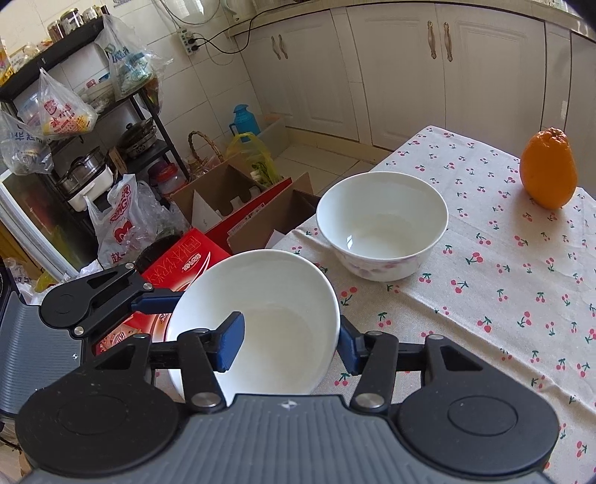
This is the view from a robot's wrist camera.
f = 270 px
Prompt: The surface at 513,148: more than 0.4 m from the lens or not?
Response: Yes.

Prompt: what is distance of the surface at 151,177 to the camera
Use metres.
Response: 1.290 m.

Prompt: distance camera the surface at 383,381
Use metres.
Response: 0.064 m.

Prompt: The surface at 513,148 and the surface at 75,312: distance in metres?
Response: 1.127 m.

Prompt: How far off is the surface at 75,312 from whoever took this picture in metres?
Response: 0.143 m.

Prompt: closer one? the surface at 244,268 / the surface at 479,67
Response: The surface at 244,268.

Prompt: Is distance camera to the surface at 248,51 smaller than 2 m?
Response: Yes.

